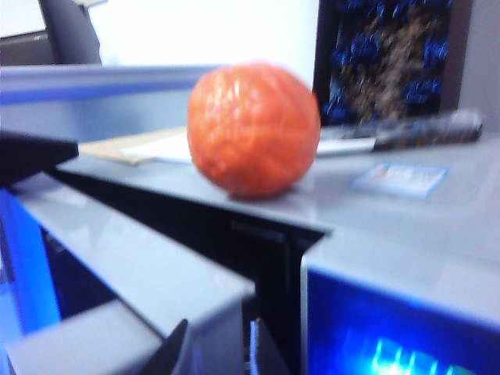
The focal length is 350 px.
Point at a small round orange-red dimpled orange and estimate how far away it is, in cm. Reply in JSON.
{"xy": [254, 116], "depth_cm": 15.3}
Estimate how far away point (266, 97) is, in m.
0.154
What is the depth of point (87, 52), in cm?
122.4
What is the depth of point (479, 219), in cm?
16.2
